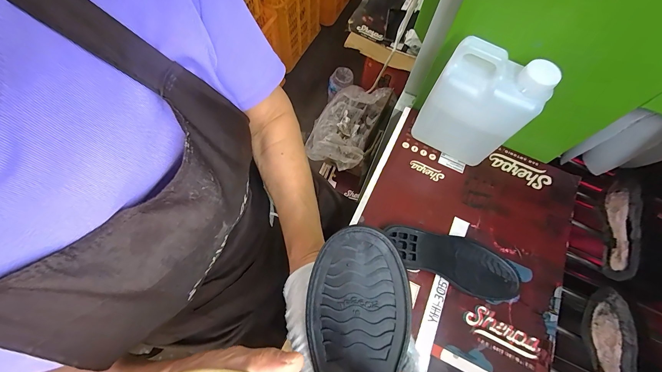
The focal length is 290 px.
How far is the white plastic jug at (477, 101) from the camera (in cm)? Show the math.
Edges: (506, 50), (446, 155)
True span: about 17.8 cm
Span in pixels = sqrt((506 - 446)^2 + (155 - 50)^2) = 121 px
Distance = focal length * true span / span in pixels = 290 * 17.8 / 121 = 42.7 cm
